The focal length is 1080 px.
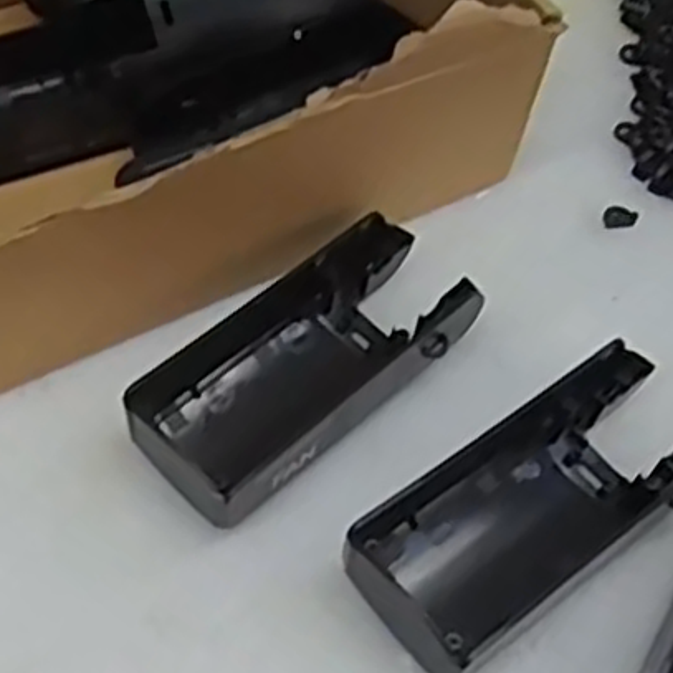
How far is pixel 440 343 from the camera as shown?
323mm

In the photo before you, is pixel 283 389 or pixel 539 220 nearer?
pixel 283 389

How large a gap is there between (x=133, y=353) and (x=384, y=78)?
0.111 m

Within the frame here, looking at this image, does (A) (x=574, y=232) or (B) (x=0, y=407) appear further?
(A) (x=574, y=232)

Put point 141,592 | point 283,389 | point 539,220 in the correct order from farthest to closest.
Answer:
1. point 539,220
2. point 283,389
3. point 141,592

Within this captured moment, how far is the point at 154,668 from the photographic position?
0.907 feet

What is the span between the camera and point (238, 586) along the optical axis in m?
0.293

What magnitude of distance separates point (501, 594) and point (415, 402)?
6.3 centimetres

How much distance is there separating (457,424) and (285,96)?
143mm

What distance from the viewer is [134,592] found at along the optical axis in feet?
0.945

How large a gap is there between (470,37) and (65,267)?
0.434 feet

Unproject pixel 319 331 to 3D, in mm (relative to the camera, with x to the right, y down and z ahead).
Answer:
(-6, -2, 337)

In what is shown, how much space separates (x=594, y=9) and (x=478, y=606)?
0.265 meters

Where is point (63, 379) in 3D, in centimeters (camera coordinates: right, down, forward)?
(-8.4, 1.3, 32.3)

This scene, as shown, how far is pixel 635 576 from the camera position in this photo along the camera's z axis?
11.87 inches

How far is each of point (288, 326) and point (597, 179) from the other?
0.134 metres

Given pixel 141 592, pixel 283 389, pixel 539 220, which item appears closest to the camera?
pixel 141 592

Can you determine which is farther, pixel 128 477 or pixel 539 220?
pixel 539 220

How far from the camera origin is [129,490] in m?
0.306

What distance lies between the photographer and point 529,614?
29.3 centimetres

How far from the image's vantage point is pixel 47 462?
307 millimetres

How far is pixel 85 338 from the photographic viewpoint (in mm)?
326

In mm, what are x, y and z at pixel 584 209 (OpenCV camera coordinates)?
(86, -45, 388)
